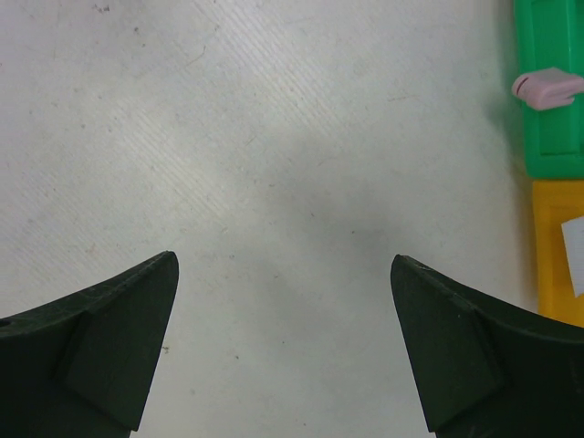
Query: how far do the fingers have to go forward to get to the yellow bin at (558, 200)
Answer in millimeters. Reply in plain English.
Result: Something like 69 mm.
Query: How far sideways must you move the gripper to be aligned with the yellow bin at (558, 200), in millimeters? Reply in plain English.
Result: 170 mm right or so.
